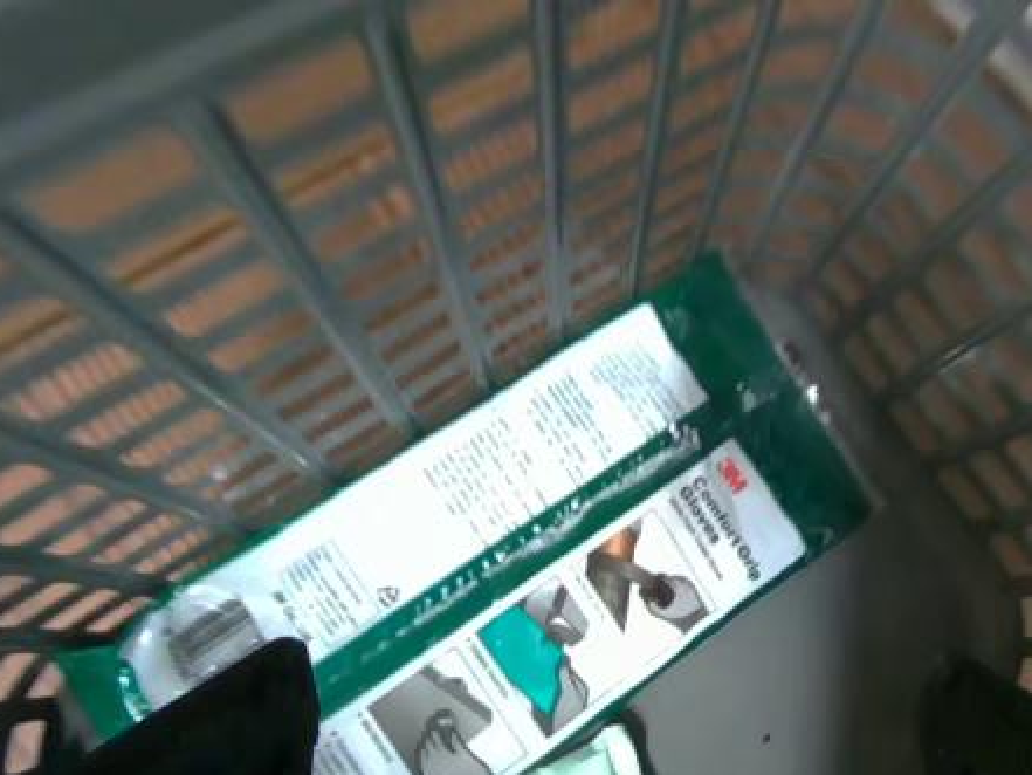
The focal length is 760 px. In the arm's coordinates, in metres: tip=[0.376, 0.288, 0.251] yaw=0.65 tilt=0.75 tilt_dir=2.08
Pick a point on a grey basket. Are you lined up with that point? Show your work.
Grey basket: at (258, 218)
Spot straight below the gripper: (551, 657)
Error right in the picture ≈ -0.070 m
Error up in the picture ≈ 0.087 m
Picture right, in the arm's axes = (cos(yaw), sin(yaw)) = (cos(0.65), sin(0.65)) = (0.796, 0.605)
Picture up, in the arm's axes = (-sin(yaw), cos(yaw)) = (-0.605, 0.796)
Move = error right · picture right + error up · picture up = -0.070 · (0.796, 0.605) + 0.087 · (-0.605, 0.796) = (-0.108, 0.027) m
Goal = tip + move = (0.376, 0.288) + (-0.108, 0.027) = (0.268, 0.315) m
Distance to move = √((-0.108)² + 0.027²) = 0.111 m
Lined up (within 0.02 m)? 0.111 ≥ 0.02, so no
